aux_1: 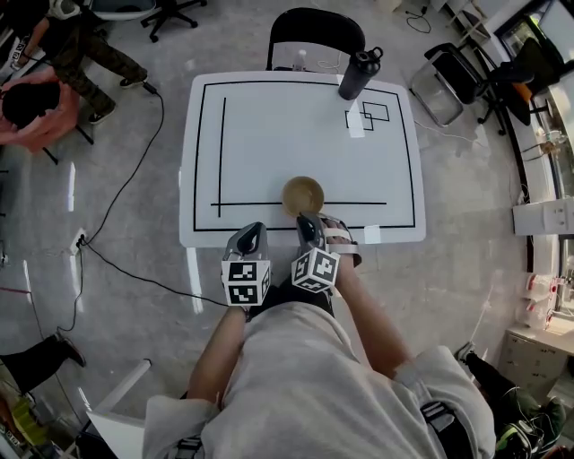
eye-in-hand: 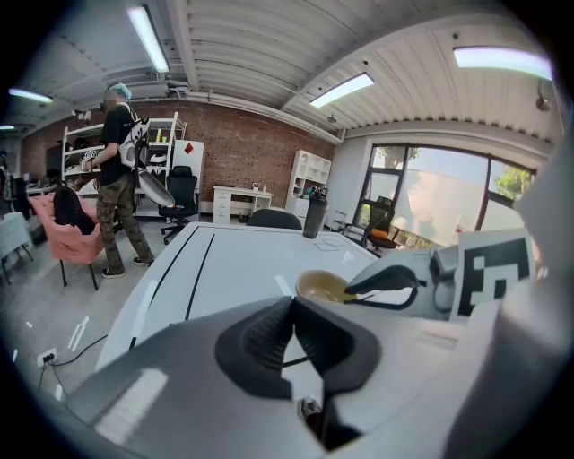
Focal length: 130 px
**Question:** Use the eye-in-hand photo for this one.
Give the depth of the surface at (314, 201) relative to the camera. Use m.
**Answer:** 0.6 meters

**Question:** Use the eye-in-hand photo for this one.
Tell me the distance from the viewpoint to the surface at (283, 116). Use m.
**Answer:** 2.4 meters

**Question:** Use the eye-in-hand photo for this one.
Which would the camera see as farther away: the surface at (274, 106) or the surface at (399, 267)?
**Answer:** the surface at (274, 106)

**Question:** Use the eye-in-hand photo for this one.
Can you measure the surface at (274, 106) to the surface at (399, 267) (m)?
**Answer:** 3.9 meters

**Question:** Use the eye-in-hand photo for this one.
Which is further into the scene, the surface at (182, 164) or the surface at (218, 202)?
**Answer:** the surface at (218, 202)

